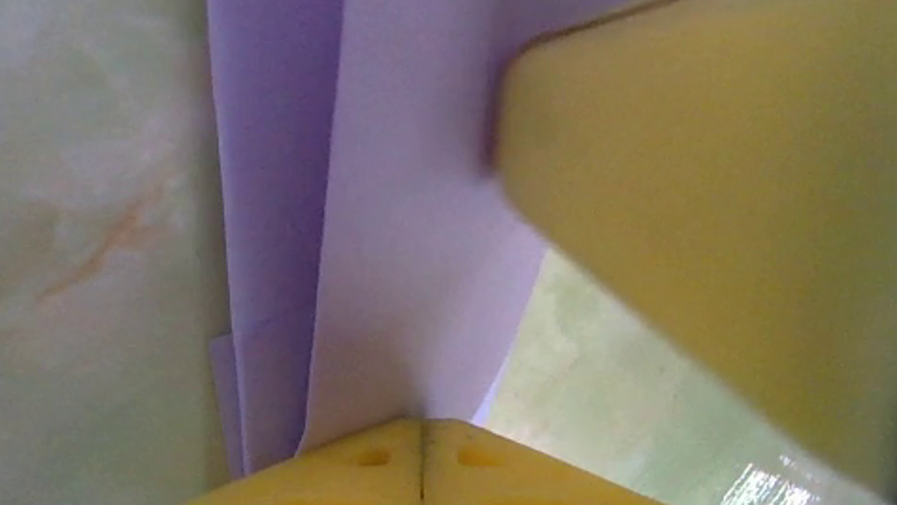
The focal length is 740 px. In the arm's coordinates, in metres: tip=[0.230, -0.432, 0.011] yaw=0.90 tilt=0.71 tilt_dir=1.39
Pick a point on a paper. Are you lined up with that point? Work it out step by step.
Paper: at (434, 10)
Where the gripper would land if it went straight down: (423, 409)
Offset right in the picture ≈ -0.004 m
Offset up in the picture ≈ 0.050 m
Picture right, in the arm's axes = (cos(yaw), sin(yaw)) = (cos(0.90), sin(0.90)) = (0.622, 0.783)
Picture up, in the arm's axes = (-sin(yaw), cos(yaw)) = (-0.783, 0.622)
Move = offset right × picture right + offset up × picture up = -0.004 × (0.622, 0.783) + 0.050 × (-0.783, 0.622) = (-0.042, 0.028) m
Goal = tip + move = (0.230, -0.432) + (-0.042, 0.028) = (0.188, -0.404) m
Length of the move = √((-0.042)² + 0.028²) = 0.050 m
Lined up (within 0.02 m)? 0.050 ≥ 0.02, so no
